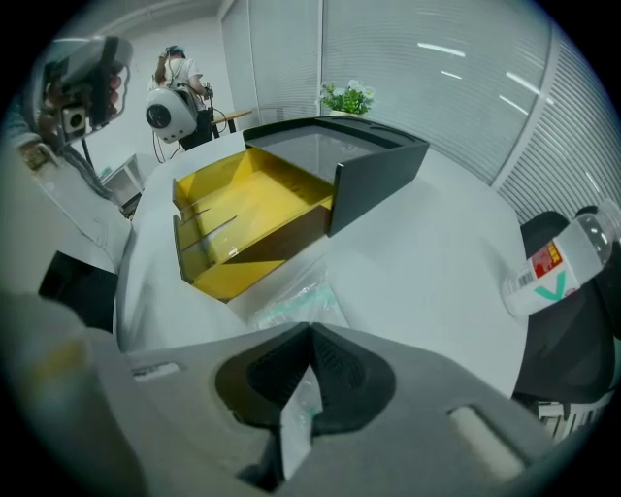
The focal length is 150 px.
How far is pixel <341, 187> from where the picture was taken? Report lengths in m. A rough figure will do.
0.11m.
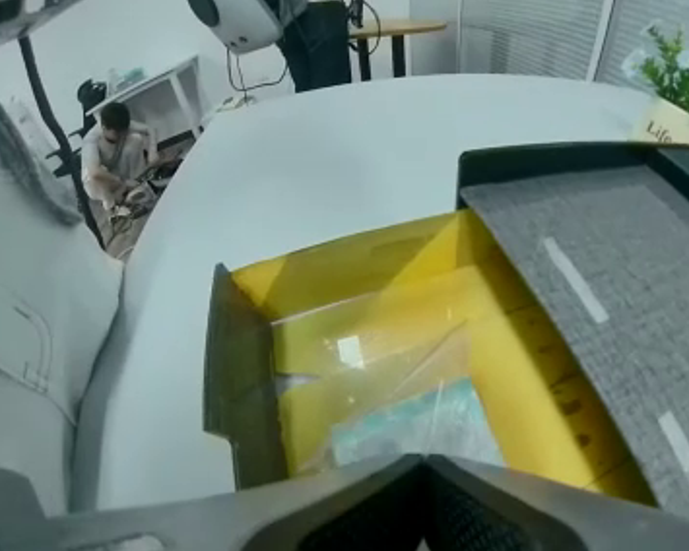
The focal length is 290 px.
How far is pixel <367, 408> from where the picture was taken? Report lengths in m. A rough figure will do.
0.13m.
